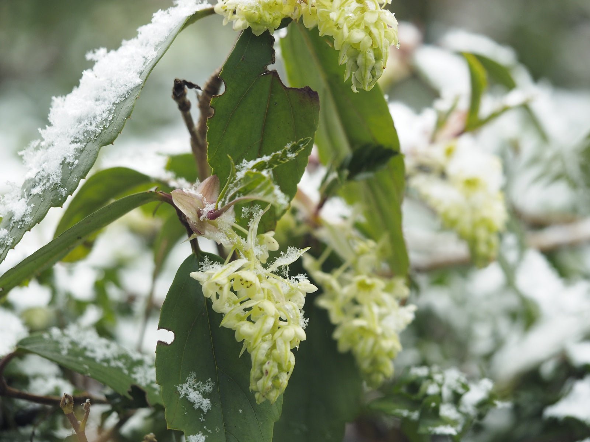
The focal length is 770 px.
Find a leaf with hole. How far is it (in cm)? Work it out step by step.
Pixel: (260, 115)
Endpoints: (247, 29), (273, 227)
Span in pixels = sqrt((273 - 247)**2 + (227 - 29)**2) = 200 px
Real span ~ 4.5 cm
Depth = focal length * real span / span in pixels = 770 * 4.5 / 200 = 17.3 cm
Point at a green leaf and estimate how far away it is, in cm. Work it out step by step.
Pixel: (351, 133)
Endpoints: (300, 23), (406, 271)
Span in pixels = sqrt((406 - 300)**2 + (271 - 23)**2) = 270 px
Real span ~ 7.1 cm
Depth = focal length * real span / span in pixels = 770 * 7.1 / 270 = 20.2 cm
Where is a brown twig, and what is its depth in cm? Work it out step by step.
Pixel: (203, 117)
Endpoints: (201, 179), (213, 72)
Span in pixels = sqrt((213 - 201)**2 + (179 - 72)**2) = 108 px
Real span ~ 2.6 cm
Depth = focal length * real span / span in pixels = 770 * 2.6 / 108 = 18.5 cm
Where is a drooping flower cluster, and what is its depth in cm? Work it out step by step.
Pixel: (258, 302)
Endpoints: (196, 194), (284, 388)
Span in pixels = sqrt((284 - 196)**2 + (388 - 194)**2) = 213 px
Real span ~ 4.4 cm
Depth = focal length * real span / span in pixels = 770 * 4.4 / 213 = 15.9 cm
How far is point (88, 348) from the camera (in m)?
0.20
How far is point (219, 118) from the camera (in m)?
0.17
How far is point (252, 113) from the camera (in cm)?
17.2
